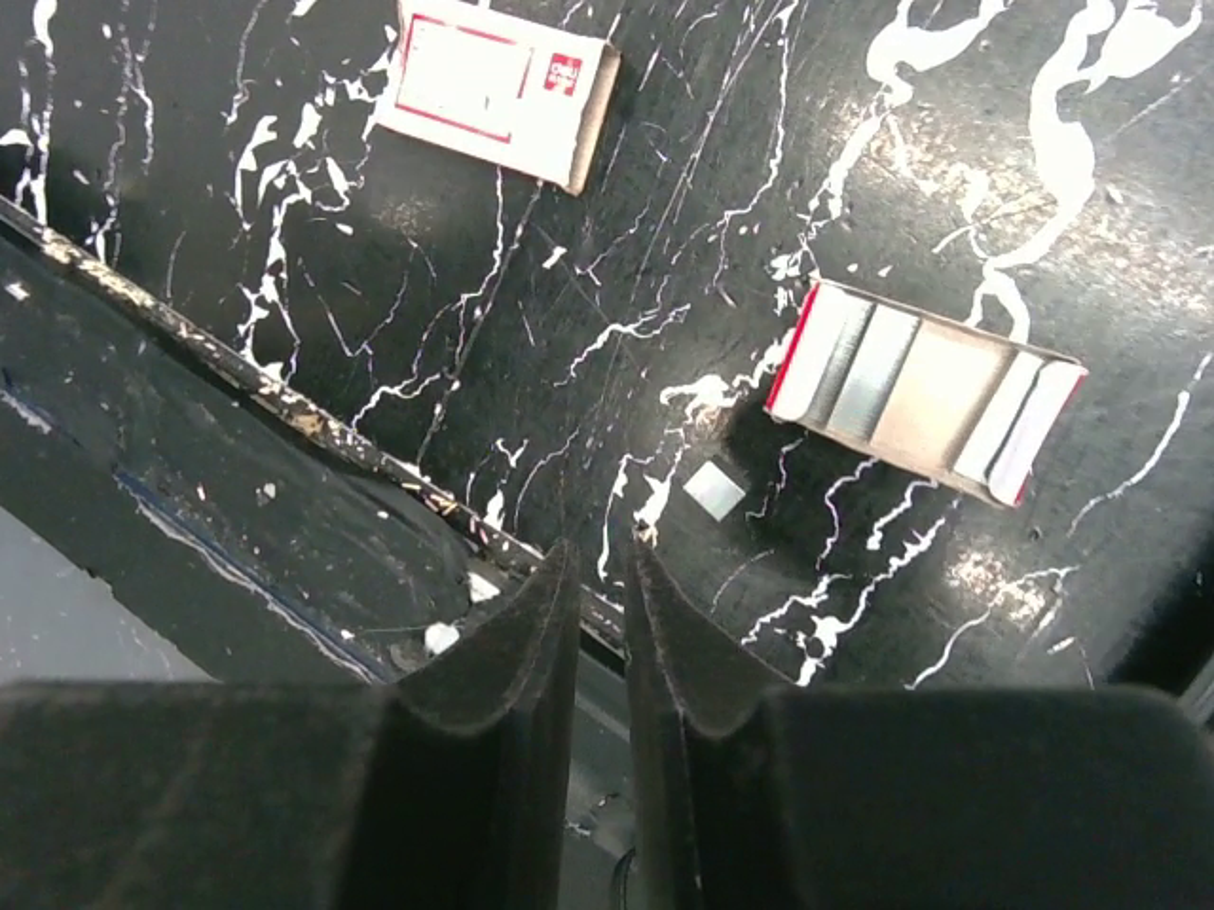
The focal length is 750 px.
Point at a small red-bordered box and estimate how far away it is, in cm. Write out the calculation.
Pixel: (503, 90)
Edge pixels: (393, 61), (603, 121)
Size in pixels = √((603 − 393)² + (121 − 61)²) = 218 px
Actual size ≈ 6.6 cm
Depth = focal length × actual size / size in pixels = 750 × 6.6 / 218 = 22.7 cm
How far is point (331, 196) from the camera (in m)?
0.250
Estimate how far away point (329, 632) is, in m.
0.294
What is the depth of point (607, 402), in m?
0.233
